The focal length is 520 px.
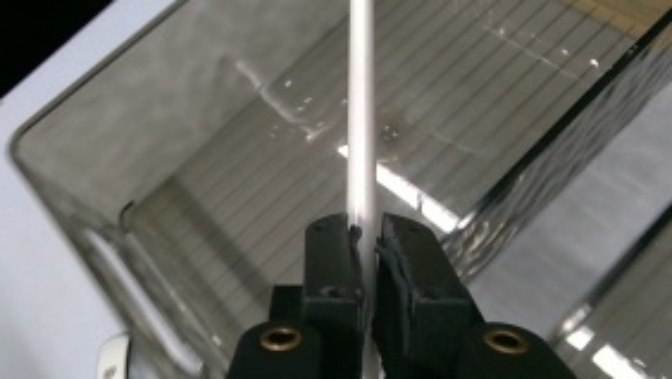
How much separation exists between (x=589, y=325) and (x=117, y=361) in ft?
0.670

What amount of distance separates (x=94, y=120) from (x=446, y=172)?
0.523 ft

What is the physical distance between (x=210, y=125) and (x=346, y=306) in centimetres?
22.0

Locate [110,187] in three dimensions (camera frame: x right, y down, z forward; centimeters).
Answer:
(-11.2, -0.1, 25.3)

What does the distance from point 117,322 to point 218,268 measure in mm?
57

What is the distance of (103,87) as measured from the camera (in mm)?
219

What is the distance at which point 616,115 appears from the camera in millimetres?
201

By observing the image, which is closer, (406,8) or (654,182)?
(654,182)

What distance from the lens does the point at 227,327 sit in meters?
0.229

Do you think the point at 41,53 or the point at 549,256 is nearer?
the point at 549,256

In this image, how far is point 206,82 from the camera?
25.6 cm

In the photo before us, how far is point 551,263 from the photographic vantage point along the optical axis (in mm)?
213

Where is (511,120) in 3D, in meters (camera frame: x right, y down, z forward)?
(0.081, -0.032, 0.246)

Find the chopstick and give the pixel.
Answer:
(361,84)

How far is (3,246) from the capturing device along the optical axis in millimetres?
279

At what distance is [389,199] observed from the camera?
0.241 metres

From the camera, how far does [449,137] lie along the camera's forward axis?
24.9cm

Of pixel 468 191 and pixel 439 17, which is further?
pixel 439 17
